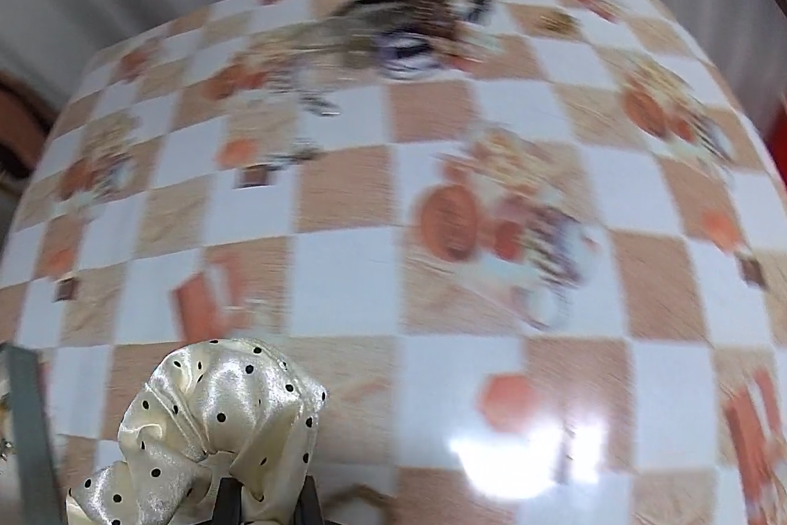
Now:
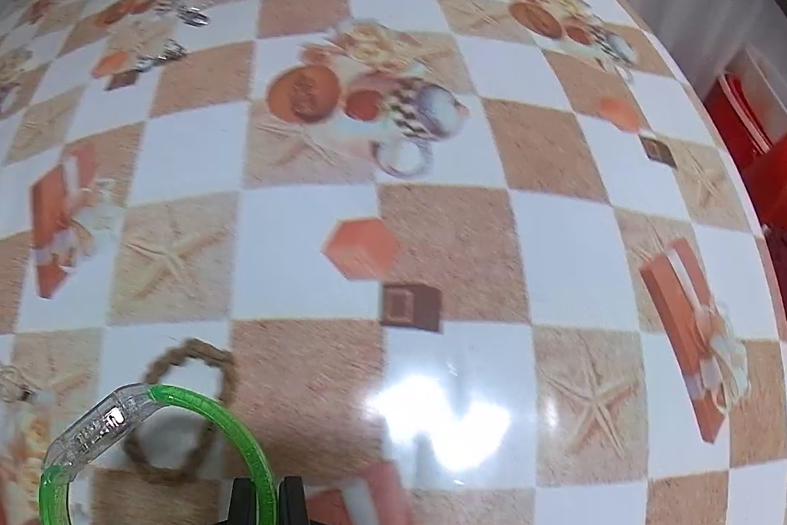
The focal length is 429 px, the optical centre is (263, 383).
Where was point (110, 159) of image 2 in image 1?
[259, 277]
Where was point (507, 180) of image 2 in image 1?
[630, 330]
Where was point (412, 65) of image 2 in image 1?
[545, 188]
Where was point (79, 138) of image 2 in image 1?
[219, 243]
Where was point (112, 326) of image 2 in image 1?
hidden
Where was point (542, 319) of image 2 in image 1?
[645, 467]
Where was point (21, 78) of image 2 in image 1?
[133, 150]
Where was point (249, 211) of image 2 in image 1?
[408, 359]
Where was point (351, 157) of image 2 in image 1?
[497, 304]
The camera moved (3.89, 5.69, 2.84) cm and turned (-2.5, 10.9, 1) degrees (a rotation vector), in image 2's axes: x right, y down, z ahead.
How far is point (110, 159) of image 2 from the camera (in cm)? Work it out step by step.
Same point in image 1: (259, 277)
Lens distortion: too large to triangulate
Estimated depth ≈ 21.4 cm
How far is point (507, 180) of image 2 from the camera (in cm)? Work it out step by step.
Same point in image 1: (630, 330)
Lens distortion: too large to triangulate
Estimated depth ≈ 16.1 cm
